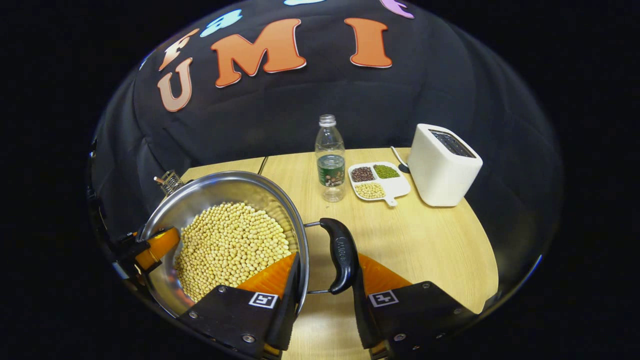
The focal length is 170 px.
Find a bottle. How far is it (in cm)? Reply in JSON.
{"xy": [330, 144], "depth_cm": 28.6}
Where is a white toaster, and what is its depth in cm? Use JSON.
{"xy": [445, 163], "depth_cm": 24.6}
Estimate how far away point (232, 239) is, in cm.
19.1
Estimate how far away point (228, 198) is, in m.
0.224
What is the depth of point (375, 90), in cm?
43.9
